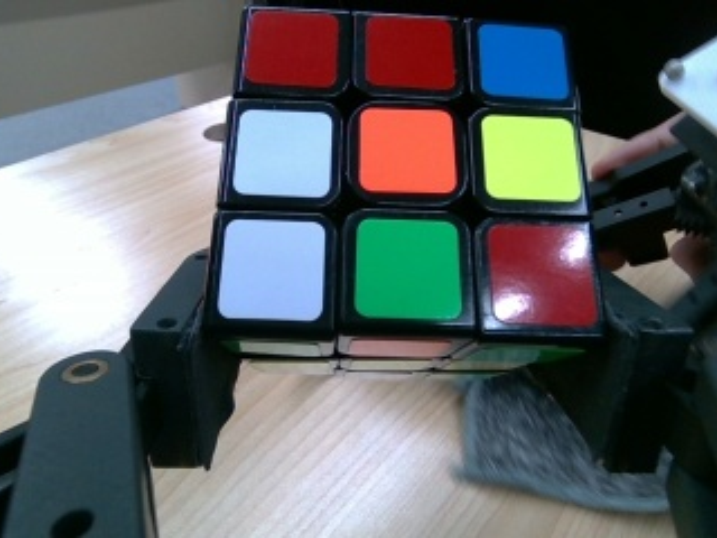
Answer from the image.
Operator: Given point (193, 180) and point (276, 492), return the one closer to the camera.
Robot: point (276, 492)
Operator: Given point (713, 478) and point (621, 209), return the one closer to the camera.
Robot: point (713, 478)
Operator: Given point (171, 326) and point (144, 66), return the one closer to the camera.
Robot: point (171, 326)
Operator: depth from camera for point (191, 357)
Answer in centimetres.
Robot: 7.3
